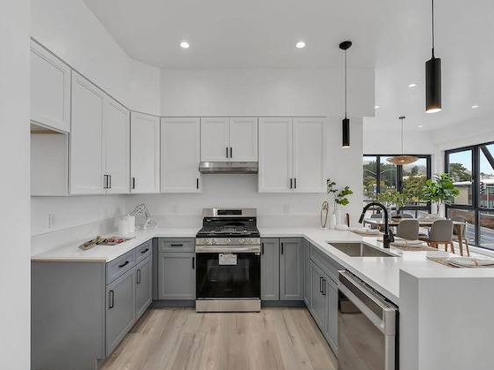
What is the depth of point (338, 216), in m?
3.691
